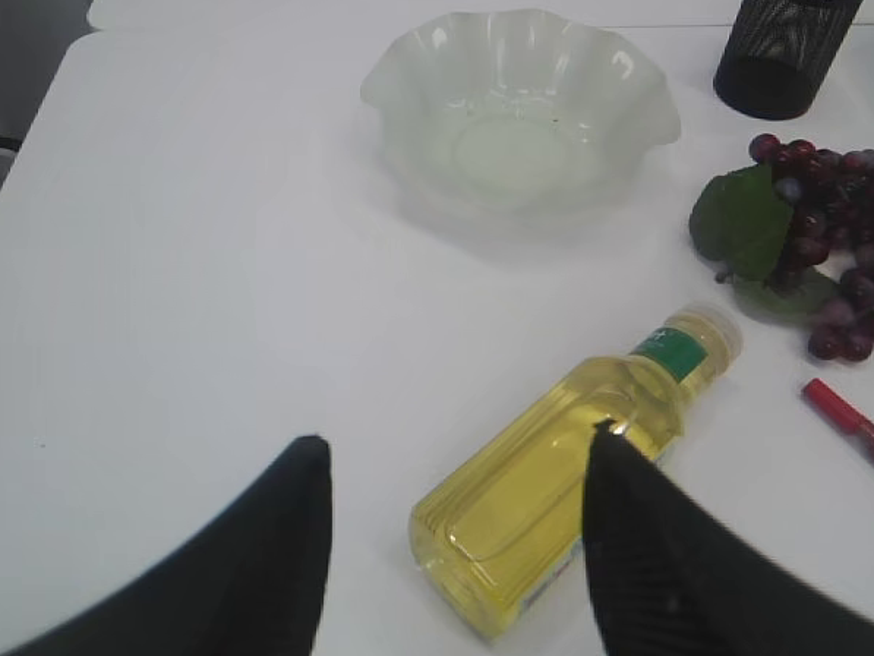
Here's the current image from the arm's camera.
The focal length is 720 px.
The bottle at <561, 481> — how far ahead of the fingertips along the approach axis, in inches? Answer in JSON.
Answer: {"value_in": 6.9}
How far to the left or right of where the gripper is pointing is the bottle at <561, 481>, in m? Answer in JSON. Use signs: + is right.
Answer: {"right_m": 0.050}
